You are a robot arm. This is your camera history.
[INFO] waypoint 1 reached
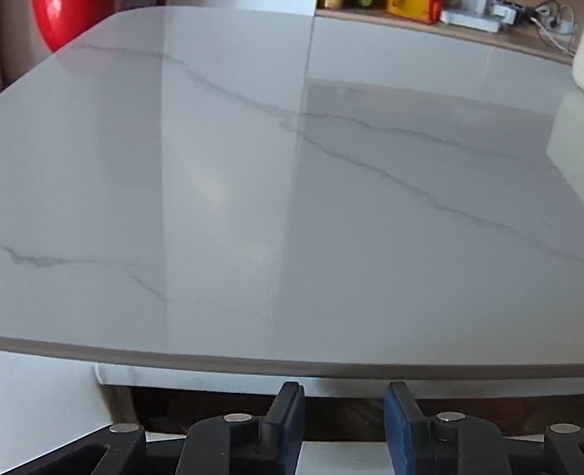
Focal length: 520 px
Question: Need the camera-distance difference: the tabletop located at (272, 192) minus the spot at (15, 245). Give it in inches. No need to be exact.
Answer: about 2 inches

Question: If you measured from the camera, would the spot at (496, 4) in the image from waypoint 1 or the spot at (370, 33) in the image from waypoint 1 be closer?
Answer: the spot at (370, 33) in the image from waypoint 1

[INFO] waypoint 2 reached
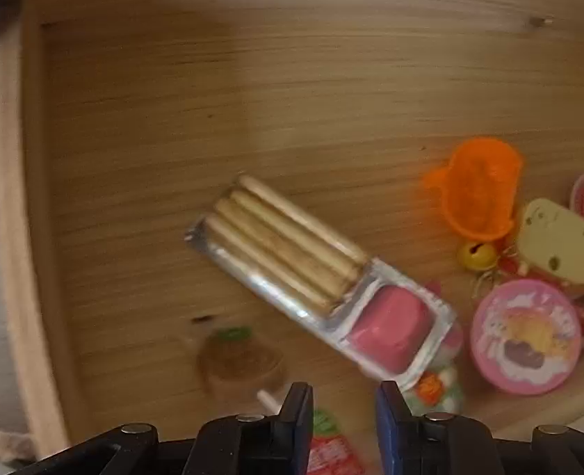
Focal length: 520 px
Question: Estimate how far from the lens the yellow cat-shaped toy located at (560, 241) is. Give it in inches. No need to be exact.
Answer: about 11 inches

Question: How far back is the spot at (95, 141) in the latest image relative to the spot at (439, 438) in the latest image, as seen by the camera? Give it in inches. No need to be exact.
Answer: about 5 inches

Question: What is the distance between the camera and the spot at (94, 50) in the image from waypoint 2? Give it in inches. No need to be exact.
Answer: about 9 inches

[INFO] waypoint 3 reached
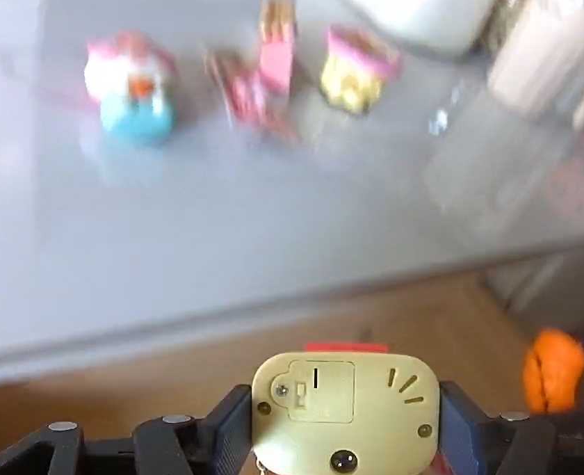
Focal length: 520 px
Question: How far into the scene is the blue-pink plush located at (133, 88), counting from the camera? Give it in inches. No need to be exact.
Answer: about 9 inches

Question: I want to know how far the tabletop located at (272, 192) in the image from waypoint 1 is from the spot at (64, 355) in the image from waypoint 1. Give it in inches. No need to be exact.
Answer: about 5 inches

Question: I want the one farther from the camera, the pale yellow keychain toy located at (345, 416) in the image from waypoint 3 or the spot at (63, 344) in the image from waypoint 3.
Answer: the spot at (63, 344) in the image from waypoint 3

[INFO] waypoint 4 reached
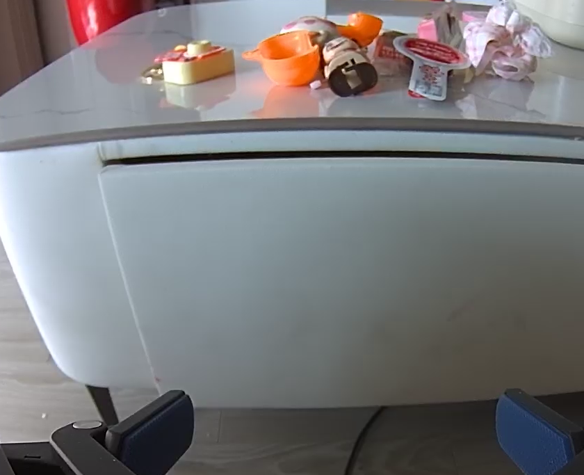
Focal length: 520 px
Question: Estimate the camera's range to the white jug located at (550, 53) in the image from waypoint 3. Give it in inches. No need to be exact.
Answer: about 16 inches

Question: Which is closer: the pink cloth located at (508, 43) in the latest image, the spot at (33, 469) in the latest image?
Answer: the spot at (33, 469) in the latest image

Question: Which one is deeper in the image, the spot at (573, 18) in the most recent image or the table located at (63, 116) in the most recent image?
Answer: the spot at (573, 18) in the most recent image

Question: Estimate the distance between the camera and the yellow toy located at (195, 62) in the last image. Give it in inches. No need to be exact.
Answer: about 14 inches

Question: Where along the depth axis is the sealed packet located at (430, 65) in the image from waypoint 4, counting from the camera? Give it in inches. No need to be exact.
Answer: about 14 inches

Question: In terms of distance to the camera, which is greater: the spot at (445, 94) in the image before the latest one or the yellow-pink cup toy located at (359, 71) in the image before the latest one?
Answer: the spot at (445, 94) in the image before the latest one

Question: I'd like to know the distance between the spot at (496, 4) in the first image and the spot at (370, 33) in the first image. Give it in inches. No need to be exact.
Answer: about 48 inches

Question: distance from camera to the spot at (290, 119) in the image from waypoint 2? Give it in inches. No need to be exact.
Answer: about 10 inches

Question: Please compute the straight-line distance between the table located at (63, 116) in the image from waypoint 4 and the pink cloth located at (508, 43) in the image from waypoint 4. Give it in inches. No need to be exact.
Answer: about 13 inches

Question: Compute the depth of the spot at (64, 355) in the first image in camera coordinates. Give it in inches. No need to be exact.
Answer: about 6 inches

